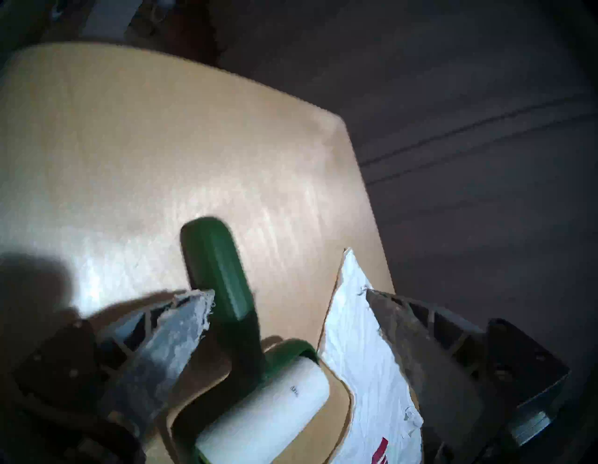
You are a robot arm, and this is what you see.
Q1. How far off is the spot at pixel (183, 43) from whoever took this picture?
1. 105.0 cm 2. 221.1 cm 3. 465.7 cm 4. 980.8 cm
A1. 1.

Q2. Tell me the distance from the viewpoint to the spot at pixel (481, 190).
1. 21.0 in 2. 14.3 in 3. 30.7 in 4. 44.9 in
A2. 3.

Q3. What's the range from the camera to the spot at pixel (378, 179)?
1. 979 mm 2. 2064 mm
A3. 1.

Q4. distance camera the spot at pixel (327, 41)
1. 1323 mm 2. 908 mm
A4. 2.

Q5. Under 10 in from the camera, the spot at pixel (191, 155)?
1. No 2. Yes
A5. 2.

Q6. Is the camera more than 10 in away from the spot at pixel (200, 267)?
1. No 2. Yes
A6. 1.

